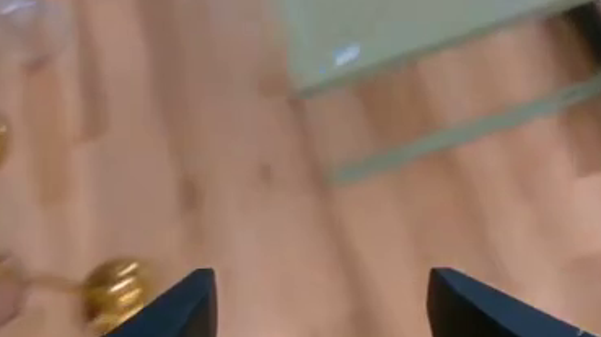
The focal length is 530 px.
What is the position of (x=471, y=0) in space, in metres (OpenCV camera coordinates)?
(0.092, -0.090, 0.295)

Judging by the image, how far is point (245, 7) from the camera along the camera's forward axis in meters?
0.506

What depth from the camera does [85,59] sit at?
1.696 feet

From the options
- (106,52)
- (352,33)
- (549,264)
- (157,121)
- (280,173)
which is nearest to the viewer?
(352,33)

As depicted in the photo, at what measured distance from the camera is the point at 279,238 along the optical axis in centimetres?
42.4

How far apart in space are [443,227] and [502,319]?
1.100 ft

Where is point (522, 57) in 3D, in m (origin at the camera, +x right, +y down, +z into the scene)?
(0.180, -0.089, 0.443)

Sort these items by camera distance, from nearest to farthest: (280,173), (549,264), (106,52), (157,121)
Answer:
(549,264), (280,173), (157,121), (106,52)

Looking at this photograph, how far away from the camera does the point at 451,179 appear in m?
0.418

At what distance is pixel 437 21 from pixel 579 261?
213mm

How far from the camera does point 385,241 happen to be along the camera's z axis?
1.345ft

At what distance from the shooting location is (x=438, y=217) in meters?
0.410

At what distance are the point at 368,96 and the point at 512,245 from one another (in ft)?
0.540

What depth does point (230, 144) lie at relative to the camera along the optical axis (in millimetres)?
460

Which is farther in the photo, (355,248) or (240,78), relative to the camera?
(240,78)

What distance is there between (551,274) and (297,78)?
238mm

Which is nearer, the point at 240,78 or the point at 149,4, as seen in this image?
the point at 240,78

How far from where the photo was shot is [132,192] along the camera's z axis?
0.460m

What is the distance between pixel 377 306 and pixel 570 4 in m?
0.233

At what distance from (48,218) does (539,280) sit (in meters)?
0.409

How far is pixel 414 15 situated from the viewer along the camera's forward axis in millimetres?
298

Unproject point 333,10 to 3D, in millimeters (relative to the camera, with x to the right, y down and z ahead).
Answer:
(18, -89, 309)

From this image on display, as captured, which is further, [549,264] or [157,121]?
[157,121]
